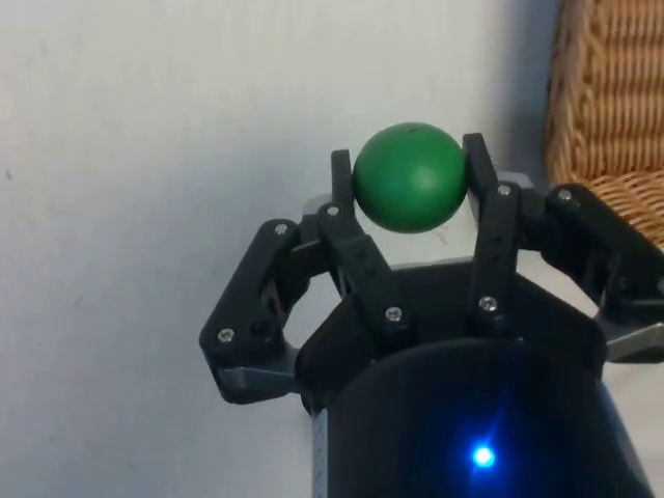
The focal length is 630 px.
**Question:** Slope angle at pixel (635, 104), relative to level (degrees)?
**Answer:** 4

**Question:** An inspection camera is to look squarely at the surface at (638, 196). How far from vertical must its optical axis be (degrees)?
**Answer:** 58

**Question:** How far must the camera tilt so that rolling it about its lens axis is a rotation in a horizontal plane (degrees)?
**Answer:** 26

